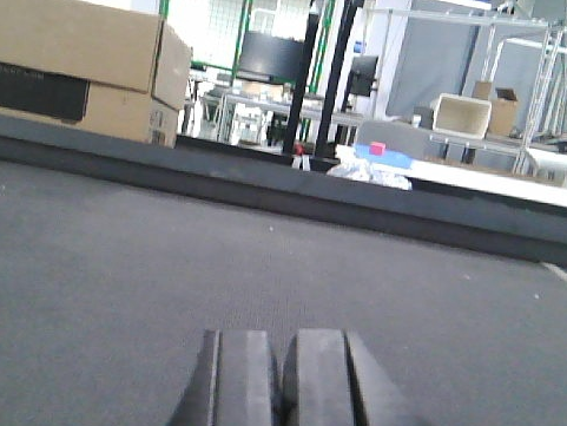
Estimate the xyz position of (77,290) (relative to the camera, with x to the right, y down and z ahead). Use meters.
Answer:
(-0.207, 0.078, 0.588)

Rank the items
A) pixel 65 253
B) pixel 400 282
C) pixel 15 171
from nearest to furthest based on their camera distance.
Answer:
pixel 65 253 < pixel 400 282 < pixel 15 171

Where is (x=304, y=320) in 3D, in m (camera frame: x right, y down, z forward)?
(0.023, 0.114, 0.619)

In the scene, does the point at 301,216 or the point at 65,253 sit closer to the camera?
the point at 65,253

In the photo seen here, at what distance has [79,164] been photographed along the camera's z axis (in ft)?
3.504

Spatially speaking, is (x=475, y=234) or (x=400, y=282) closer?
(x=400, y=282)

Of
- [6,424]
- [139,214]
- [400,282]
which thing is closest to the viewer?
[6,424]

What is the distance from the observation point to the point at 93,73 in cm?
106.0

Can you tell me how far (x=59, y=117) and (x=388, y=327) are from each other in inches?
29.25

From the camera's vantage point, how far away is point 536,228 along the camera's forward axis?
106.3 centimetres

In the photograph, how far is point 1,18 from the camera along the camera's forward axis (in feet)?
3.379

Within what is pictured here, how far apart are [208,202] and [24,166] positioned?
33.2 centimetres

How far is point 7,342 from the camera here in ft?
1.531

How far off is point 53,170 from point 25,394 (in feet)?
2.395

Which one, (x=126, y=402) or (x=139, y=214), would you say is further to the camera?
(x=139, y=214)

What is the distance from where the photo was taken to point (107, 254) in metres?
0.701

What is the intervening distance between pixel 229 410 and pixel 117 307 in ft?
1.660

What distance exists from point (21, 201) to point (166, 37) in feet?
1.421

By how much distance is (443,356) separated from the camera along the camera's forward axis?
1.922ft

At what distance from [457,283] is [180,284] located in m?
0.406

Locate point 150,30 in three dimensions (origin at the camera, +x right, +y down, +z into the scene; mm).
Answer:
(-239, -329, 1051)

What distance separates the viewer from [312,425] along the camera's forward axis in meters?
0.087

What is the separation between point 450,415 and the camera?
48.0 centimetres
